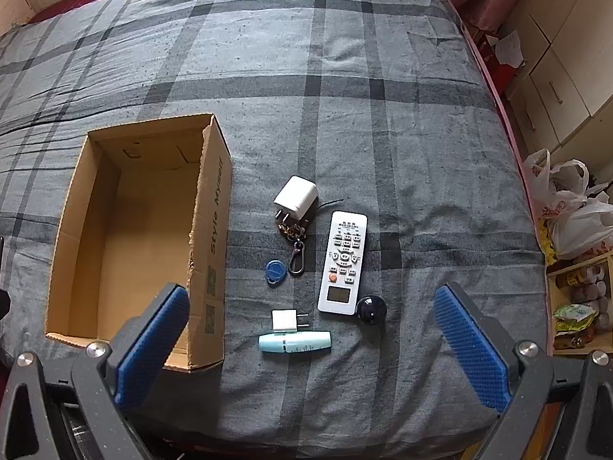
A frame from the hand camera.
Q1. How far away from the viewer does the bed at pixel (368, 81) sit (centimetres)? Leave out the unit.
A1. 52.2

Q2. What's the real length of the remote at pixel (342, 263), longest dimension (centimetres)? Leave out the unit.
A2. 13.5

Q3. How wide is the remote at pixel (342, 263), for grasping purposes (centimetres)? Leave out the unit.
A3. 4.8

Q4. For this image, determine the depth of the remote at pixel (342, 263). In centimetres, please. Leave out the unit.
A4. 37.5

